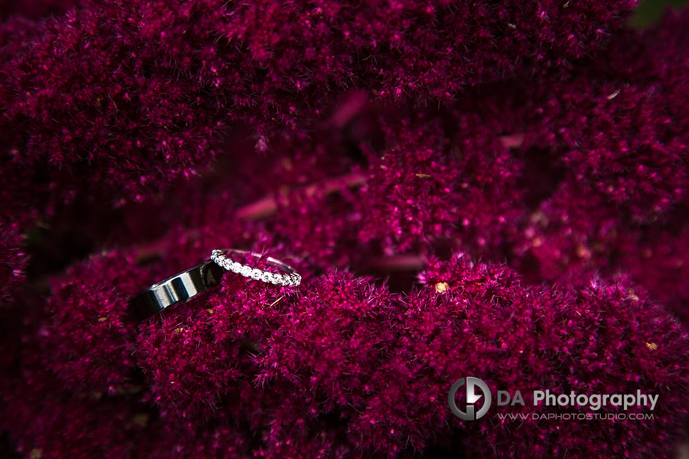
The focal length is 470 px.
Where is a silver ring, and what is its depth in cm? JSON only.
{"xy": [175, 289], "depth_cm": 9.9}
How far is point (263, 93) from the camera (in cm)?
10.1
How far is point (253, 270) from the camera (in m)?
0.102
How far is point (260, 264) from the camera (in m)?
0.103
